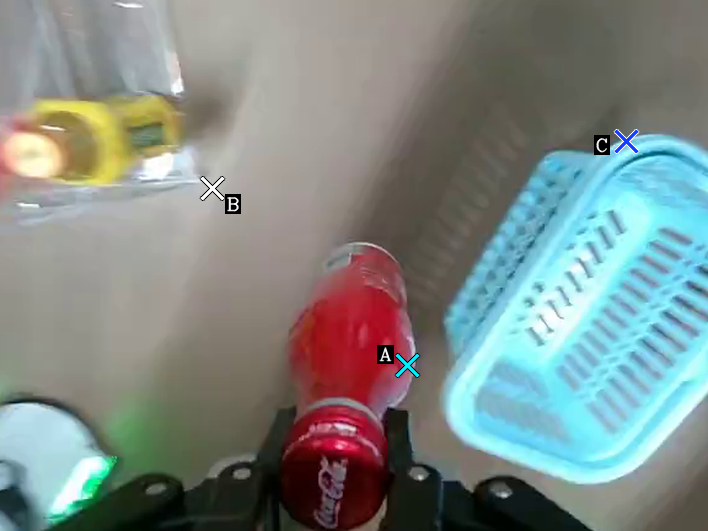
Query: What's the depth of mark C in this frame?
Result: 38.0cm
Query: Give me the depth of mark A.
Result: 17.1cm
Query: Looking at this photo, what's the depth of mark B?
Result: 53.9cm
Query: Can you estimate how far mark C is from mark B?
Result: 41.1cm
